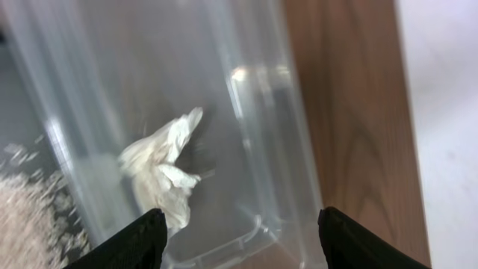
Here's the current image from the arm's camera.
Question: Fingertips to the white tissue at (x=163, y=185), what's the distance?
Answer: about 12.4 centimetres

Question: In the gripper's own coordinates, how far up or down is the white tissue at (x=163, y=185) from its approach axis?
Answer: down: 5.4 centimetres

